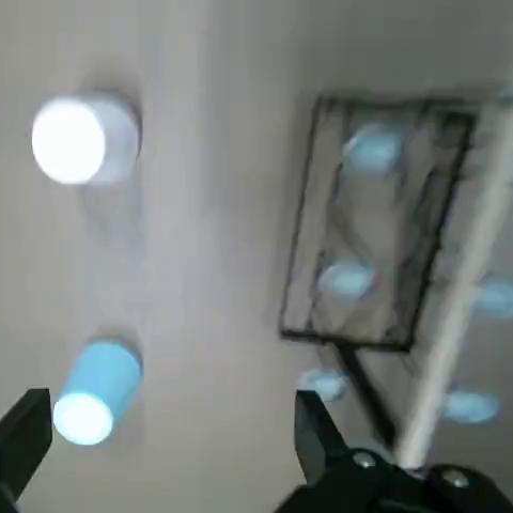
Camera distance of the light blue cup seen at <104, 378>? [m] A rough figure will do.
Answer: Around 0.41 meters.
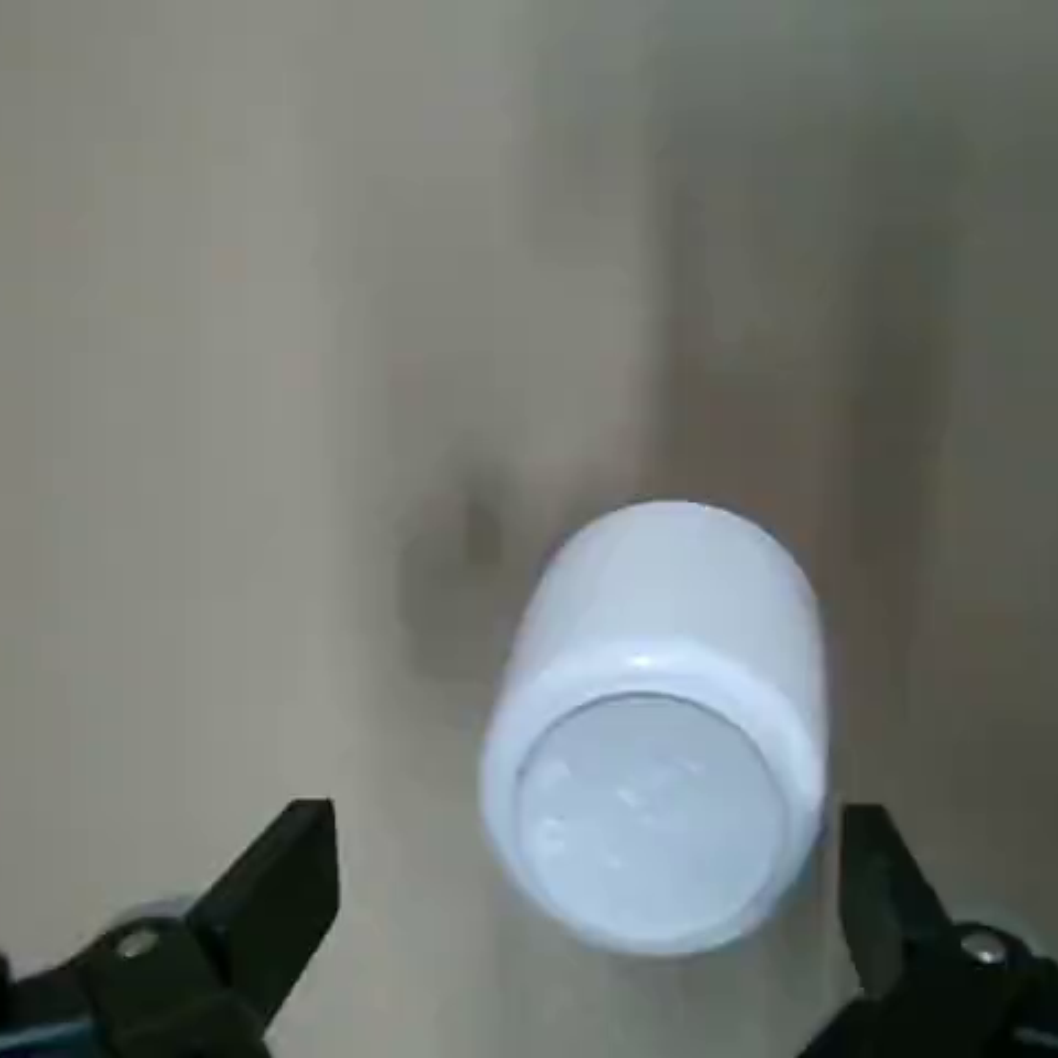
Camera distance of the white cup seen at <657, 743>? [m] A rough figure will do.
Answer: Around 0.13 meters.
